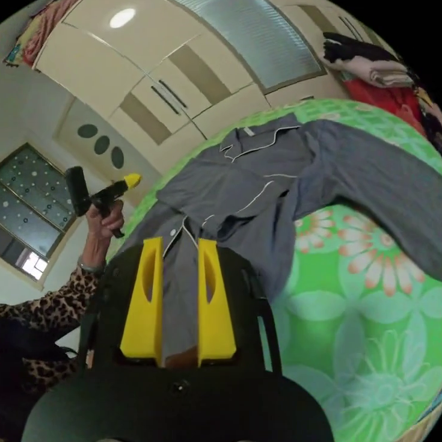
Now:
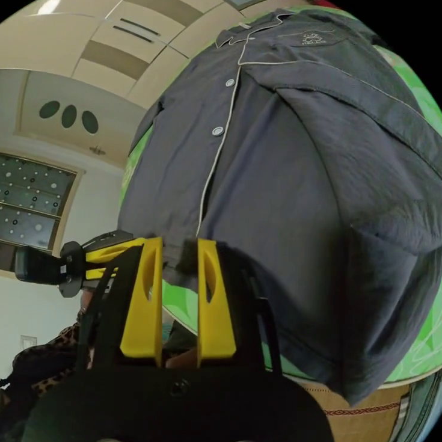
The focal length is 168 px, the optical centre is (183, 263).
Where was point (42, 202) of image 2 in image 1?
[54, 213]
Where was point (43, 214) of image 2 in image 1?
[51, 224]
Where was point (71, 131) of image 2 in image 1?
[100, 159]
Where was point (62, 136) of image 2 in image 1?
[91, 160]
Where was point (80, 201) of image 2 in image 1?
[87, 225]
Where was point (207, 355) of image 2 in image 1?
on the gripper
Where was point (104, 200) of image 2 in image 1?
hidden
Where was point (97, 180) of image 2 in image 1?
hidden
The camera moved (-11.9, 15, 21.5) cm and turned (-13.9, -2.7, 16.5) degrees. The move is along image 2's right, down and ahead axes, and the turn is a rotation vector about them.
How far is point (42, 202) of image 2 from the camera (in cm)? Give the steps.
In image 1: (54, 213)
Lens distortion: too large to triangulate
Estimated depth ≈ 160.5 cm
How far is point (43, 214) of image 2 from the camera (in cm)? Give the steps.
In image 1: (51, 224)
Lens distortion: too large to triangulate
Estimated depth ≈ 161.0 cm
